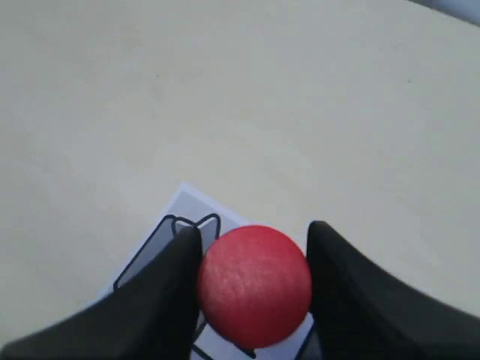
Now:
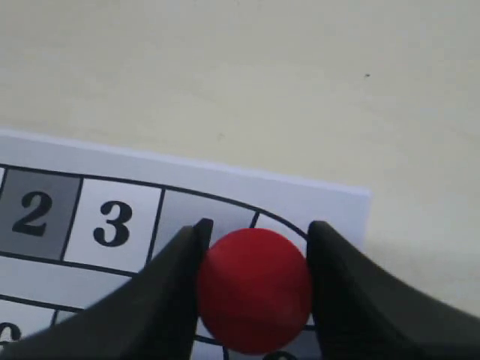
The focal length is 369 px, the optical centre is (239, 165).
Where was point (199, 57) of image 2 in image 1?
out of view
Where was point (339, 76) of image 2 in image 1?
out of view
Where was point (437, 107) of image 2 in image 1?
out of view
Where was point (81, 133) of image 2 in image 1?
hidden
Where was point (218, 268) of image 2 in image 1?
moved
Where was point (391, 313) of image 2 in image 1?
on the gripper
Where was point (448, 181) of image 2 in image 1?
out of view
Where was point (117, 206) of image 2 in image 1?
out of view
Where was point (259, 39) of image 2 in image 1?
out of view
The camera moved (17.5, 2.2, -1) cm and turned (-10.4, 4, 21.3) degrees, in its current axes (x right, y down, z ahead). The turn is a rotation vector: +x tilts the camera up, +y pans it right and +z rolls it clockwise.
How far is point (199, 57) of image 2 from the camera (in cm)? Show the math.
Same point in image 1: out of view, so can't triangulate
Depth by eye ≈ 21.1 cm
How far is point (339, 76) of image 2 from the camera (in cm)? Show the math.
Same point in image 1: out of view, so can't triangulate
Depth by eye ≈ 19.9 cm
